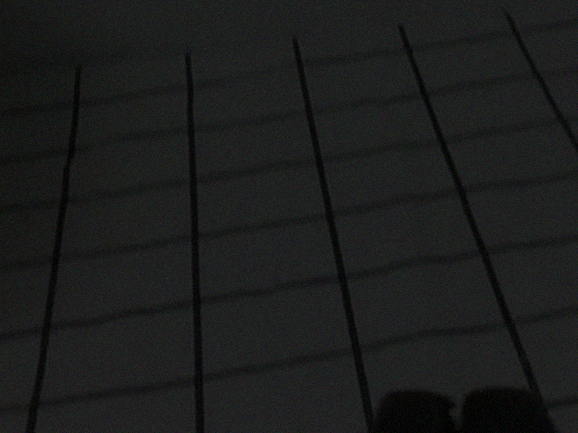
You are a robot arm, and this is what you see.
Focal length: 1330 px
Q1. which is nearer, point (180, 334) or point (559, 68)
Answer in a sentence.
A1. Point (180, 334) is nearer.

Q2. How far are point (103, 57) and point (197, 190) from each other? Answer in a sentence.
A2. It comes to 13.4 cm.

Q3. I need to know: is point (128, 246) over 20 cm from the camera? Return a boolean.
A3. true

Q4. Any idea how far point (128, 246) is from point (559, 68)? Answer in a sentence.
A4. The distance is about 20.0 cm.

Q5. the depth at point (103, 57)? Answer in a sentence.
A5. It's 61.9 cm away.

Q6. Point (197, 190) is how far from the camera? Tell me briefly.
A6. Roughly 51.2 cm.

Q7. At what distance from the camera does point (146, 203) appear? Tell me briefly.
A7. Approximately 50.9 cm.

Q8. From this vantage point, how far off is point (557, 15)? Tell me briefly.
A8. Close to 60.1 cm.

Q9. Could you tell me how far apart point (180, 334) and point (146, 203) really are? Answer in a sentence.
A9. That's roughly 8.6 cm.

